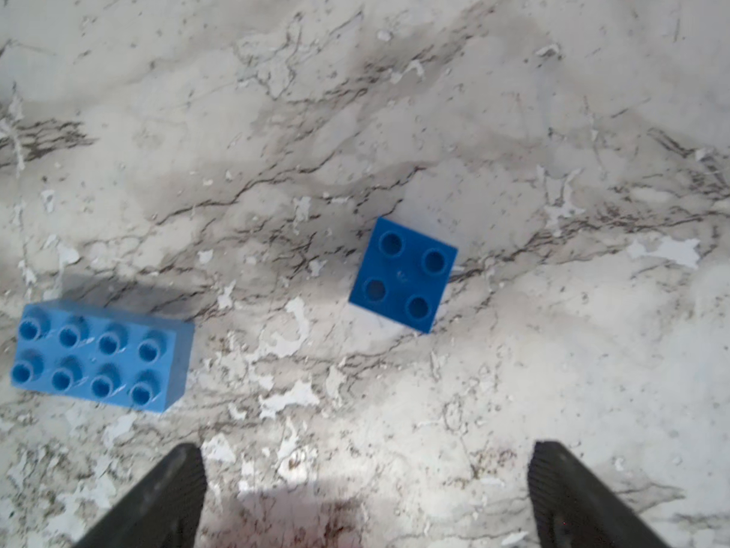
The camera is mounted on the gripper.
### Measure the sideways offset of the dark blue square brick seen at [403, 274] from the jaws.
1.6cm to the right

